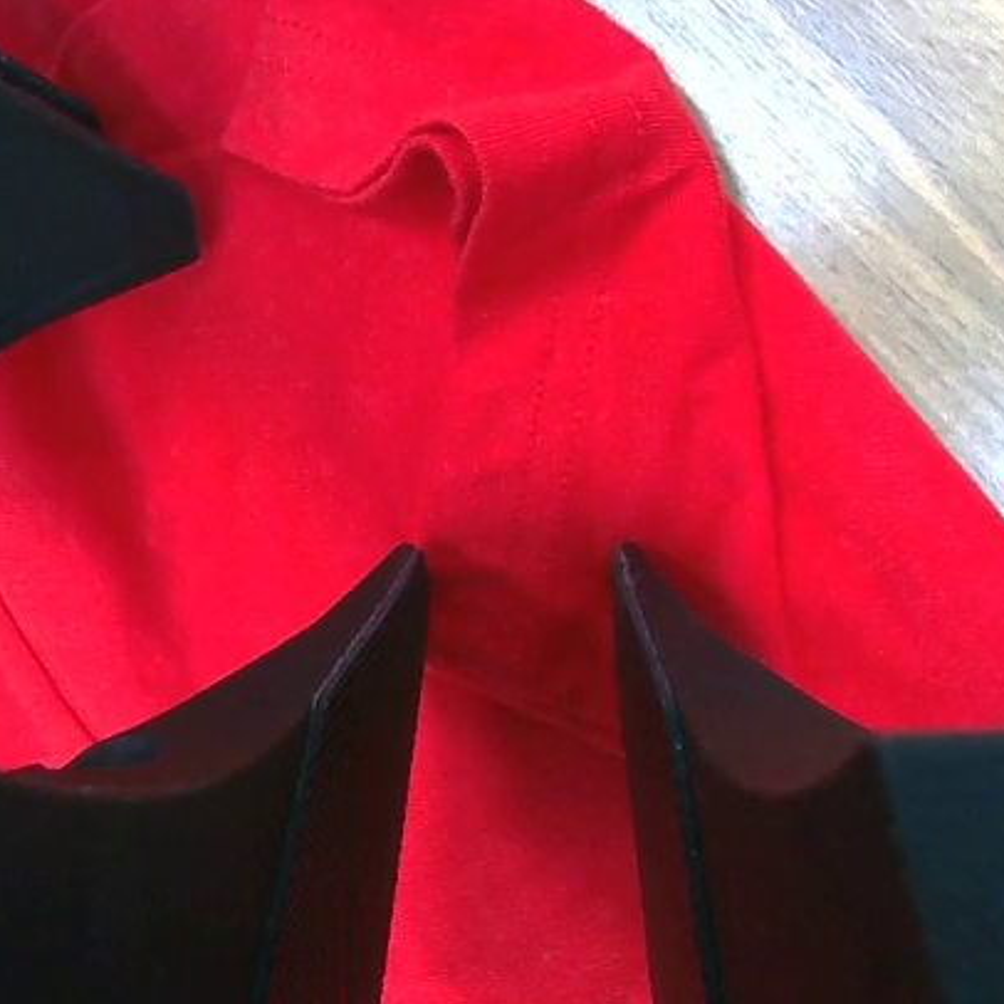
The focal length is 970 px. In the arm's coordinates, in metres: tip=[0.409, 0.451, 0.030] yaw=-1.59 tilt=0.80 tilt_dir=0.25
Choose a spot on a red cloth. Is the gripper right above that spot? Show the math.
Red cloth: at (483, 327)
Going straight down, the gripper lands at: (513, 566)
Gap right in the picture ≈ -0.003 m
Gap up in the picture ≈ 0.036 m
Picture right, in the arm's axes = (cos(yaw), sin(yaw)) = (cos(-1.59), sin(-1.59)) = (-0.019, -1.000)
Picture up, in the arm's axes = (-sin(yaw), cos(yaw)) = (1.000, -0.019)
Move = gap right × picture right + gap up × picture up = -0.003 × (-0.019, -1.000) + 0.036 × (1.000, -0.019) = (0.036, 0.002) m
Target = tip + move = (0.409, 0.451) + (0.036, 0.002) = (0.445, 0.453) m
Length of the move = √(0.036² + 0.002²) = 0.036 m
Lined up (within 0.02 m)? 0.036 ≥ 0.02, so no
